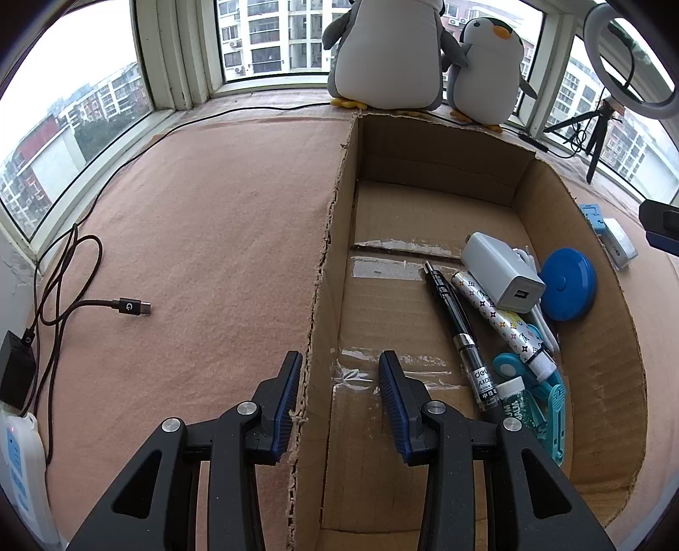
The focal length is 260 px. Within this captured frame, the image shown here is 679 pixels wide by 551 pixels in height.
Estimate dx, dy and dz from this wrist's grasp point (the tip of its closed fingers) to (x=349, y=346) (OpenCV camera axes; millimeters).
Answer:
(4, -5, 4)

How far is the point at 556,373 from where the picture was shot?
0.104 meters

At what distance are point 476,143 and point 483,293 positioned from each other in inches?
5.11

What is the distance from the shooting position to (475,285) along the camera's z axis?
136 mm

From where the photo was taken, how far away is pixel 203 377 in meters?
0.124

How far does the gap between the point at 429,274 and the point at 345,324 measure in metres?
0.060

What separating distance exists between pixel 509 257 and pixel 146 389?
8.94 inches

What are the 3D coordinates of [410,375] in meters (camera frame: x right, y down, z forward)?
(0.035, 0.045, 0.126)

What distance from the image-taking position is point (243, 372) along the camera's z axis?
128mm

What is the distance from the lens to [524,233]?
0.185 m

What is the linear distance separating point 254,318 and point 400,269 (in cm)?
9.3

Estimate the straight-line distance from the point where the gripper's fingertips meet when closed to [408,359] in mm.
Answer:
36

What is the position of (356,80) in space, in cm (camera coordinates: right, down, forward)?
(2.1, -29.9, 28.8)

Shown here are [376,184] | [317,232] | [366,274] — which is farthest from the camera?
[376,184]

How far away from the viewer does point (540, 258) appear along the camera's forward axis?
0.168 metres

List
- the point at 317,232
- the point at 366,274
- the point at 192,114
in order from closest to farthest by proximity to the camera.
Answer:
1. the point at 366,274
2. the point at 317,232
3. the point at 192,114

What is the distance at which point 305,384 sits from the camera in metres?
0.066

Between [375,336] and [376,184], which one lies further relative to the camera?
[376,184]

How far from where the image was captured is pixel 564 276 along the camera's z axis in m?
0.128

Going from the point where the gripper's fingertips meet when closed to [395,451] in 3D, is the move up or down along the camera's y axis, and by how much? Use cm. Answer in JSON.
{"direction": "down", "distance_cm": 4.2}

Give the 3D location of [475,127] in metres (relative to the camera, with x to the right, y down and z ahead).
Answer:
(0.228, -0.276, 0.341)

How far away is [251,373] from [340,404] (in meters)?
0.049

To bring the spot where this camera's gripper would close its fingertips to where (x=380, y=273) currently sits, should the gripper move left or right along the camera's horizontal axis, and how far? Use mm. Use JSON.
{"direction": "right", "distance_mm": 24}

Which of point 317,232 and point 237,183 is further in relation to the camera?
point 237,183

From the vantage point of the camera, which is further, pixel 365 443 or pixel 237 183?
pixel 237 183

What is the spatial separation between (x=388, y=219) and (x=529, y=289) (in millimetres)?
108

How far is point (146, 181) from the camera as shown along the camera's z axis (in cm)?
22.7
